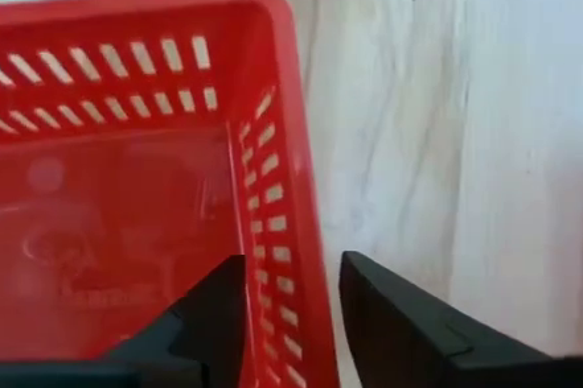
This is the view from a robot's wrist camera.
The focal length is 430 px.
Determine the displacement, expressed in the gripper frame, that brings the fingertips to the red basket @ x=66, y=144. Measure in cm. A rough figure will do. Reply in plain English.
7 centimetres to the left, 3 centimetres up and 4 centimetres forward, relative to the hand.
